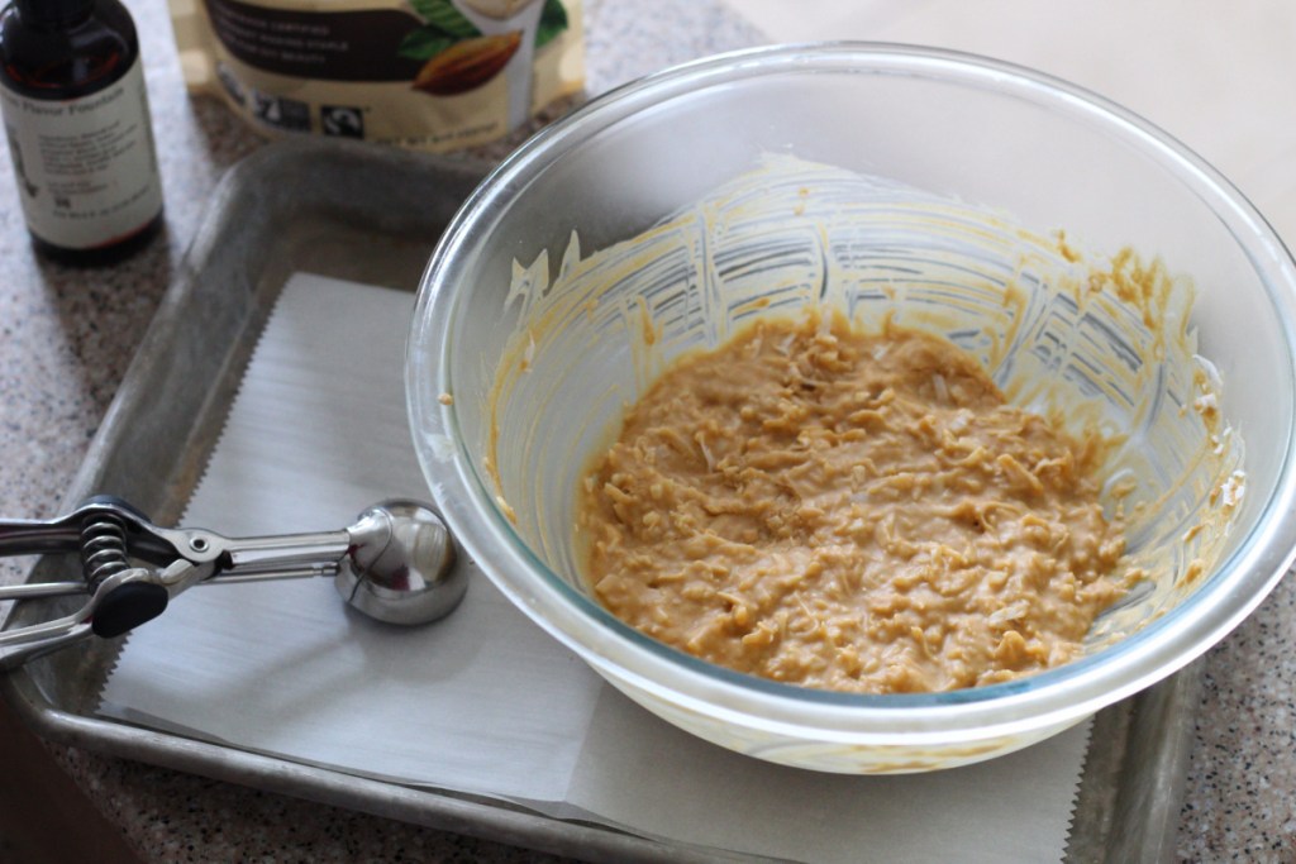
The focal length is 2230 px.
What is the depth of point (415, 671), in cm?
60.9
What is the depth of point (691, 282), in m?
0.671
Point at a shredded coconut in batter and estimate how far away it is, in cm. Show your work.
Location: (849, 515)
Edges: (589, 480), (1121, 553)
Apparent span = √((1121 - 589)² + (553 - 480)²) = 537 px
True span ≈ 15.0 cm
Distance from the camera = focal length · true span / apparent span = 2230 · 15.0 / 537 = 62.3 cm
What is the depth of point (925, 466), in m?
0.633
